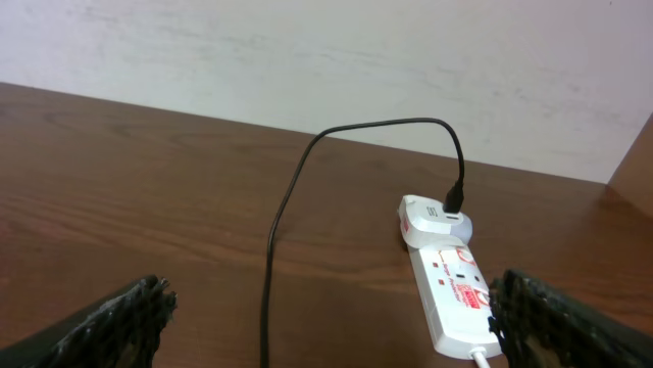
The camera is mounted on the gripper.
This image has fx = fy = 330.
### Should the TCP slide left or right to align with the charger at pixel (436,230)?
right

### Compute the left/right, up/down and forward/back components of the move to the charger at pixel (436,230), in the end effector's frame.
right 11.2 cm; down 11.1 cm; forward 21.1 cm

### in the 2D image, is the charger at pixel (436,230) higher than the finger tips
yes

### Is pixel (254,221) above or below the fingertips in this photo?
above

